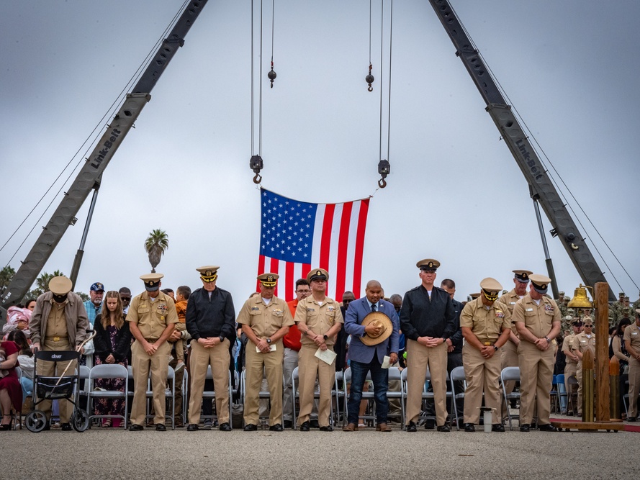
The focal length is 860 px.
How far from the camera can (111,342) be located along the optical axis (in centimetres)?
1214

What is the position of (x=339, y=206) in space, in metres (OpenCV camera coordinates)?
(0.39, -0.69, 17.46)

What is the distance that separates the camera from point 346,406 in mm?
12058

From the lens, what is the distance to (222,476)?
6.08 metres

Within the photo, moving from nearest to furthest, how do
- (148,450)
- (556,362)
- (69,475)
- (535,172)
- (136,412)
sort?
(69,475) < (148,450) < (136,412) < (556,362) < (535,172)

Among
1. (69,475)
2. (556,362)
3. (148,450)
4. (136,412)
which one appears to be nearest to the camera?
(69,475)

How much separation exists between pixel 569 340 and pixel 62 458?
11.8 m

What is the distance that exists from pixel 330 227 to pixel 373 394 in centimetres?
622

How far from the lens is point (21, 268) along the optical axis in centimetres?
2037

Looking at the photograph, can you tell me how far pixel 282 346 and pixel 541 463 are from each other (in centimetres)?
489

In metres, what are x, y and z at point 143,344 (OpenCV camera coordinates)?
(-2.28, 1.35, 11.09)

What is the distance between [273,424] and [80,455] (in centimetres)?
401

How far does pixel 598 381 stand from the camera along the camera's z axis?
1090cm

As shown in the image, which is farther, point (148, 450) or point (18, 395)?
point (18, 395)

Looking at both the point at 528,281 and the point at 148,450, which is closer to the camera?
the point at 148,450

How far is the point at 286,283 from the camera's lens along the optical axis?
17058mm

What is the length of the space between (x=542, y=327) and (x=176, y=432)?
497 cm

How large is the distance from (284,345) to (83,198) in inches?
406

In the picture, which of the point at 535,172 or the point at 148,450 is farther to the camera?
the point at 535,172

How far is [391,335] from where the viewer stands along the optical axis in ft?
36.8

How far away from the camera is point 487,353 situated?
11219mm

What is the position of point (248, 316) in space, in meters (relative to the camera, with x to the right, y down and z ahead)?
(-0.95, 1.01, 11.32)

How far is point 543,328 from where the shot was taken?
37.6ft
